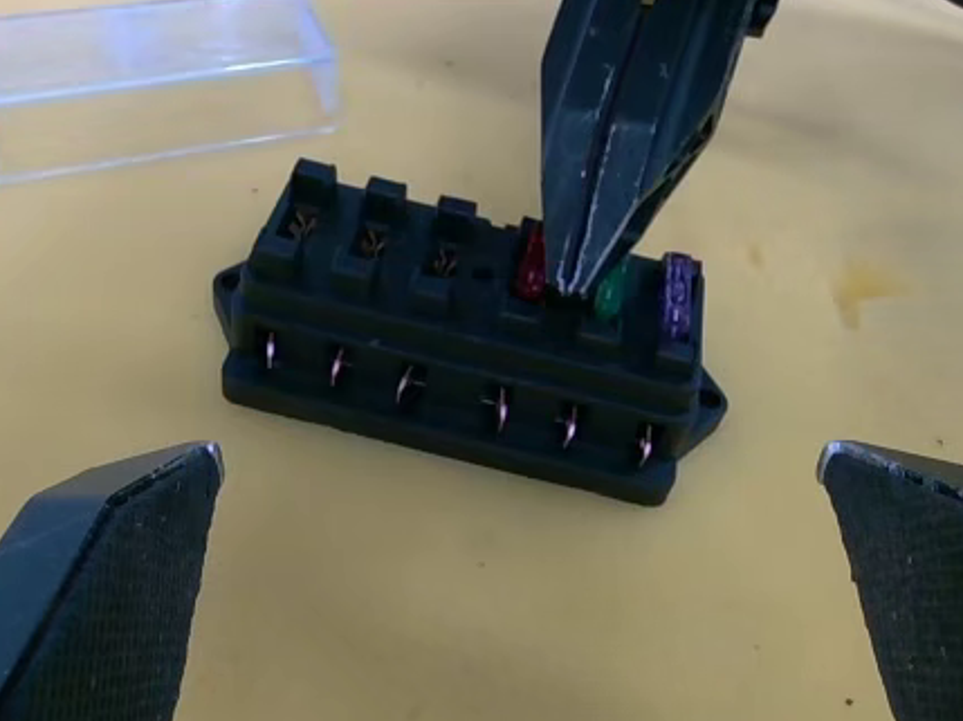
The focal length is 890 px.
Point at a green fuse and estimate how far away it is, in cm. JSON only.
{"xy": [609, 302], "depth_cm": 17.1}
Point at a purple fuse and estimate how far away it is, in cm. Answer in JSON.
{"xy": [679, 270], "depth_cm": 17.8}
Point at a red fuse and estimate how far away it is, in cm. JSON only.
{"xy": [530, 281], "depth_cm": 17.3}
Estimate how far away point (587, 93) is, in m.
0.157
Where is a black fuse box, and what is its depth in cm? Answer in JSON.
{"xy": [375, 320], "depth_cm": 17.5}
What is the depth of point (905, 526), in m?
0.087
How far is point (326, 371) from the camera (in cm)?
18.7
